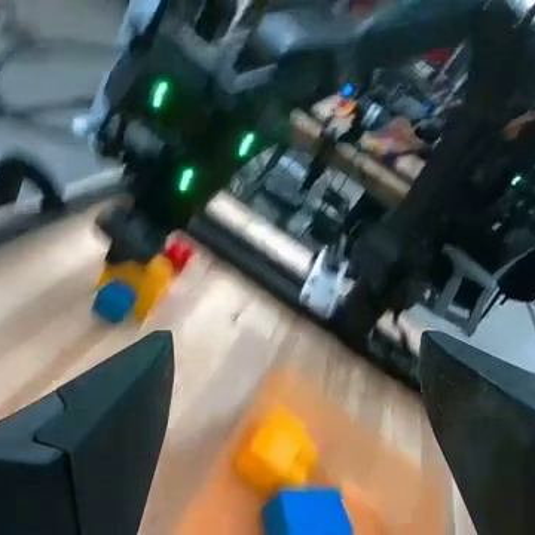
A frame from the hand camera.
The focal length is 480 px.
**Question:** If a finger tracing straight across the picture must touch the yellow block at pixel (146, 277) before the tiny orange block at pixel (275, 459), does it start from the right or left? Answer in JSON.
**Answer:** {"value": "left"}

**Question:** To slide the yellow block at pixel (146, 277) toward the tiny orange block at pixel (275, 459), which way do I push it, left or right, from the camera's view? Answer in JSON.
**Answer:** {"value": "right"}

**Question:** Scanning upward from the bottom edge of the image, which of the yellow block at pixel (146, 277) or the tiny orange block at pixel (275, 459) do you hit last? Answer in JSON.
**Answer:** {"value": "the yellow block"}

